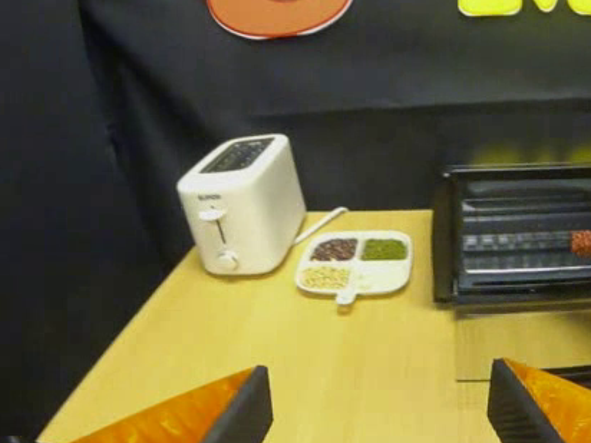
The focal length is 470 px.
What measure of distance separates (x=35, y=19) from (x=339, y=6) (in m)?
0.52

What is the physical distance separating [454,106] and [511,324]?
42.5 centimetres

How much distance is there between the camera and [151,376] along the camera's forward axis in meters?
0.47

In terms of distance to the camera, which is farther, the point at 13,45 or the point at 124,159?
the point at 124,159

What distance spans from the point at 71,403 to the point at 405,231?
1.752 ft

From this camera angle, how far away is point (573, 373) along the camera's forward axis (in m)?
0.36

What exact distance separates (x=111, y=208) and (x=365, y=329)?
55.2 centimetres

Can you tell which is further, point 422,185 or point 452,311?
point 422,185

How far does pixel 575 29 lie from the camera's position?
58.5 cm

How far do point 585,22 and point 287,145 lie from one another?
1.811 ft

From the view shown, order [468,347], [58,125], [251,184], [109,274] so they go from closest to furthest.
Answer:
1. [468,347]
2. [251,184]
3. [58,125]
4. [109,274]

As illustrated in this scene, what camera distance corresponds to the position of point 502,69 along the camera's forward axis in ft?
2.14

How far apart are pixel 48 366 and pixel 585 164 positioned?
882 mm

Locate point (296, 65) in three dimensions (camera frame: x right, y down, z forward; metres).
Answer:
(-0.006, -0.292, 0.720)

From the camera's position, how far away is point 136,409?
42.4 centimetres

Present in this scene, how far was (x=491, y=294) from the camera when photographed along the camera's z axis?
1.554 ft

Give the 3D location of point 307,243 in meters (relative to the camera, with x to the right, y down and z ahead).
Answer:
(0.018, 0.037, 0.688)

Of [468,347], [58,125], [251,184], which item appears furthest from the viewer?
[58,125]

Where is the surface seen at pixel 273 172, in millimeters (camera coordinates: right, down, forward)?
(-31, -74, 620)

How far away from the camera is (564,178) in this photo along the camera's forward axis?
385 millimetres

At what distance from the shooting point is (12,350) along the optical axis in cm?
64.0

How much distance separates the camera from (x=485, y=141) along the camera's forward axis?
480 millimetres

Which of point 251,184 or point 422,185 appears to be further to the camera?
point 422,185
